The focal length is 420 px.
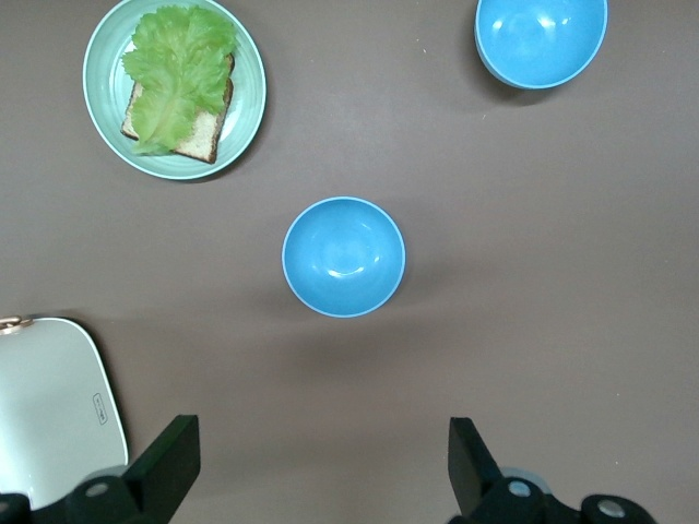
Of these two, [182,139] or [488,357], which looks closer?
[182,139]

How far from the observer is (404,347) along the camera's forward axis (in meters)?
0.536

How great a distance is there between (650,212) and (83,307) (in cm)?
70.8

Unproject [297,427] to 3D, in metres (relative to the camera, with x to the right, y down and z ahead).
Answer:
(-0.072, 0.210, 0.552)

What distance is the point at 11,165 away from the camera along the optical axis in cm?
49.6

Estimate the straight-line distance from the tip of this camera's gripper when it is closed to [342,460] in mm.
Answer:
441

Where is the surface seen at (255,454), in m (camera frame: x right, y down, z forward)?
(-0.130, 0.249, 0.558)

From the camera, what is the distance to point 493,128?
49.4 centimetres

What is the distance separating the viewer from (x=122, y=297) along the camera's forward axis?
523 mm

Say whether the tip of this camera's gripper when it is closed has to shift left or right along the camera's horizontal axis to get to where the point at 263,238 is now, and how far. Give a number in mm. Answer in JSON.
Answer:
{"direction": "left", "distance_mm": 98}

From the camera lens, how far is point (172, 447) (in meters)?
0.128

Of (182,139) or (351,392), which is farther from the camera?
(351,392)

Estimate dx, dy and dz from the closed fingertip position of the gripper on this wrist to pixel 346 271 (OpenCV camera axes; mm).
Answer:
(3, -57, 337)

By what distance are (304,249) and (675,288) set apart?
465mm

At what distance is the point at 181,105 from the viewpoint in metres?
0.456

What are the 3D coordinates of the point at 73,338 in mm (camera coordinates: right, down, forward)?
(-329, 85, 495)

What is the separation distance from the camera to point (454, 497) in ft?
1.871

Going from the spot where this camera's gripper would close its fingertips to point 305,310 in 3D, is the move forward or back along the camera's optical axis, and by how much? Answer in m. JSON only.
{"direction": "forward", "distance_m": 0.363}

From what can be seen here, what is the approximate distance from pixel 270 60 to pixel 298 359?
1.179 ft

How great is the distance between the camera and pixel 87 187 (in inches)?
19.73

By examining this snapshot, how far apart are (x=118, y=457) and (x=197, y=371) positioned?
5.36 inches

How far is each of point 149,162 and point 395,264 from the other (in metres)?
0.305

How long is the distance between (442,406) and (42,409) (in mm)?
449

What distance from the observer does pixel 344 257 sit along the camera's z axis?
19.61 inches
